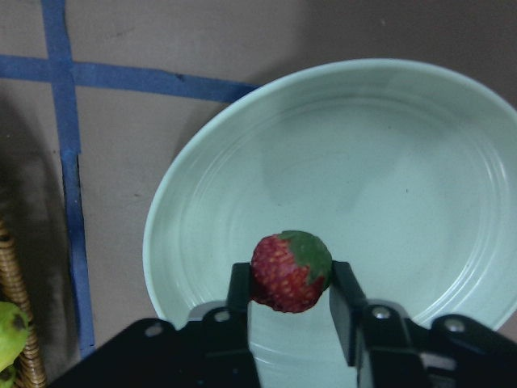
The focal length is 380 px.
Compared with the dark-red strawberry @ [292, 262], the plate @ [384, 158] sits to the right in the photo.
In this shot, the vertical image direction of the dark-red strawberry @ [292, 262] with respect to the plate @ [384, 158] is down.
